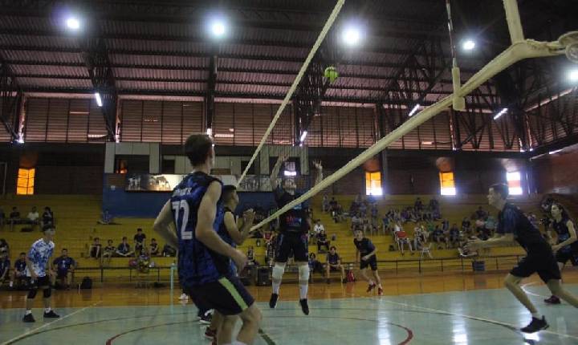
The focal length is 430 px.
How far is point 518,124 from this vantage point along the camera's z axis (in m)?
33.0

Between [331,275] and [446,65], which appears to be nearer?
[331,275]

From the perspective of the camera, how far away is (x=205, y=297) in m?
3.20

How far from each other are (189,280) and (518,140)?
3716cm

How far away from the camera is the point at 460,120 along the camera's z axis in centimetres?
3403

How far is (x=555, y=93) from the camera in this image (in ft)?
99.3

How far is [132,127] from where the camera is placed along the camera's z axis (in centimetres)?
3181

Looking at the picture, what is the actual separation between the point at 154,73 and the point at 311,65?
10.3 meters

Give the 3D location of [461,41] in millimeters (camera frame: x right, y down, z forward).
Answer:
(8526, -6469, 21438)

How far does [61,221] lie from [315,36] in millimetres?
18176

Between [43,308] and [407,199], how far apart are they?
86.3 feet

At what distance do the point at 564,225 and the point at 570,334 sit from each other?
4.03 m

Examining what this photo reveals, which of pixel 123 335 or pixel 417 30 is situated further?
pixel 417 30

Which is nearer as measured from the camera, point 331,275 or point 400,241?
point 331,275

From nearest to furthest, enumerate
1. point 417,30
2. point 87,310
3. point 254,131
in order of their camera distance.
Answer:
point 87,310, point 417,30, point 254,131

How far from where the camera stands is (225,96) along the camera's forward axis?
99.0ft

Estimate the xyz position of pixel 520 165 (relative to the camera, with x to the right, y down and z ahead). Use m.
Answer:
(19.02, -0.56, 35.72)

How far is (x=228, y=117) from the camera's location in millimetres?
32812

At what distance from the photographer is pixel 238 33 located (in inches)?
944

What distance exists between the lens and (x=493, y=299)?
991 centimetres

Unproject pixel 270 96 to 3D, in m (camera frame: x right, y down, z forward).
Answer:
(-1.27, -5.32, 30.50)

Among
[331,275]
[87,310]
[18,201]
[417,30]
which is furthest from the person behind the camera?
[18,201]

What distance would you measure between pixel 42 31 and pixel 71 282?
536 inches
